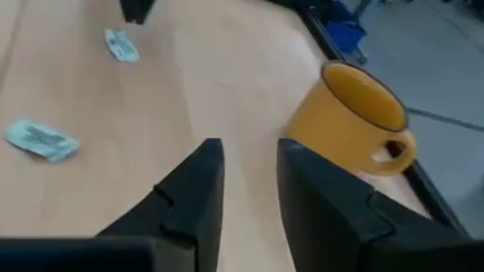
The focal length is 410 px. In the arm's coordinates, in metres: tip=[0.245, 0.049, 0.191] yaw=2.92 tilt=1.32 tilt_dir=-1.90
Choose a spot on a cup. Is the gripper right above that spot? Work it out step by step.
Cup: at (350, 118)
Spot straight below the gripper: below the picture
Error right in the picture ≈ 0.195 m
Error up in the picture ≈ 0.236 m
Picture right, in the arm's axes = (cos(yaw), sin(yaw)) = (cos(2.92), sin(2.92)) = (-0.976, 0.220)
Picture up, in the arm's axes = (-sin(yaw), cos(yaw)) = (-0.220, -0.976)
Move = error right × picture right + error up × picture up = 0.195 × (-0.976, 0.220) + 0.236 × (-0.220, -0.976) = (-0.242, -0.187) m
Target = tip + move = (0.245, 0.049) + (-0.242, -0.187) = (0.003, -0.138) m
Length of the move = √((-0.242)² + (-0.187)²) = 0.306 m
Lined up (within 0.02 m)? 0.306 ≥ 0.02, so no
